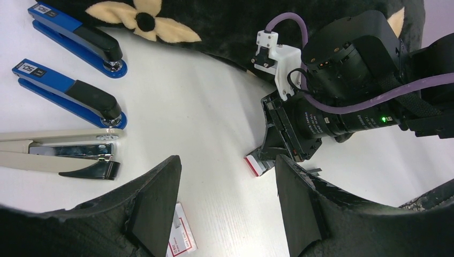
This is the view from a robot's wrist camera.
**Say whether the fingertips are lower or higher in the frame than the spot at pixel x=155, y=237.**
Higher.

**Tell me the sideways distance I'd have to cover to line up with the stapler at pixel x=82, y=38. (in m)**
Left by 0.205 m.

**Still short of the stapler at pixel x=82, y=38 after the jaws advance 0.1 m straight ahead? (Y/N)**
Y.

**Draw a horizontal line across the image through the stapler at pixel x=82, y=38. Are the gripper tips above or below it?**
Below.

